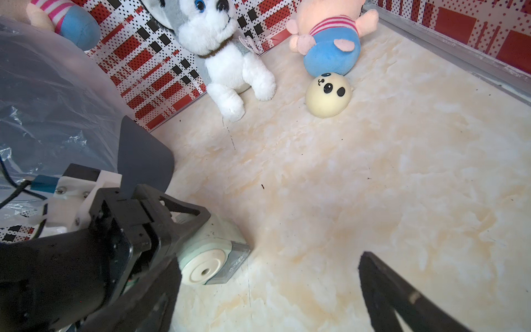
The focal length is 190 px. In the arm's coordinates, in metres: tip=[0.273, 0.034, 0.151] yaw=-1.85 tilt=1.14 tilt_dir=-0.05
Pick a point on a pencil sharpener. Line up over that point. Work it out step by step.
Pencil sharpener: pixel (213, 253)
Going straight down, the gripper lands at: (326, 289)
Offset right in the picture ≈ -0.096 m
Offset up in the picture ≈ 0.028 m
Picture right, in the arm's axes = (cos(yaw), sin(yaw)) = (cos(-1.85), sin(-1.85)) = (-0.276, -0.961)
Picture up, in the arm's axes = (-sin(yaw), cos(yaw)) = (0.961, -0.276)
Move = offset right × picture right + offset up × picture up = -0.096 × (-0.276, -0.961) + 0.028 × (0.961, -0.276) = (0.053, 0.085) m
Target = tip + move = (0.273, 0.034) + (0.053, 0.085) = (0.326, 0.119) m
Distance to move = √(0.053² + 0.085²) = 0.100 m
Lined up to begin with (within 0.02 m)? 0.100 ≥ 0.02, so no
